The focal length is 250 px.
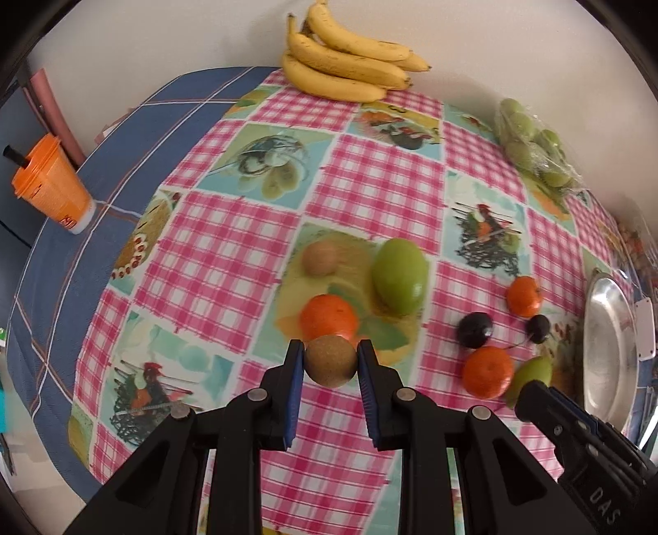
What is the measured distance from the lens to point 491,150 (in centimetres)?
28.0

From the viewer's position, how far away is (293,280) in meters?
0.19

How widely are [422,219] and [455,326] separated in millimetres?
101

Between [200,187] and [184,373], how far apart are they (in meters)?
0.18

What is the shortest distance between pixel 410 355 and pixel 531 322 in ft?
0.42

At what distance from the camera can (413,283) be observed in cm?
16.4

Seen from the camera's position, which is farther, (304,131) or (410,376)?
(304,131)

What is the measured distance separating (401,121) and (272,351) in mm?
316

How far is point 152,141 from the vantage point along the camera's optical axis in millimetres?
259

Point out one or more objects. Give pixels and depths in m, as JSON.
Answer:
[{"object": "brown kiwi", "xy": [330, 360], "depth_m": 0.109}]

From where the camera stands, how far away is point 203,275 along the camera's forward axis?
0.19 meters

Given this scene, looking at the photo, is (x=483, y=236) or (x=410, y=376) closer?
(x=410, y=376)

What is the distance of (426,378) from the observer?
16.9 cm

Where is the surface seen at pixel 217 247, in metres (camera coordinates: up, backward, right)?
(0.030, -0.200, -0.094)

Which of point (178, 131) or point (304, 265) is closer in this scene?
point (304, 265)

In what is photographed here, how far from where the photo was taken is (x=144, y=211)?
0.21 metres

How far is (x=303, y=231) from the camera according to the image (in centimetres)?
20.7

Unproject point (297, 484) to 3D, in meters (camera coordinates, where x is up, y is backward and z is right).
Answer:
(-0.142, -0.136, -0.021)
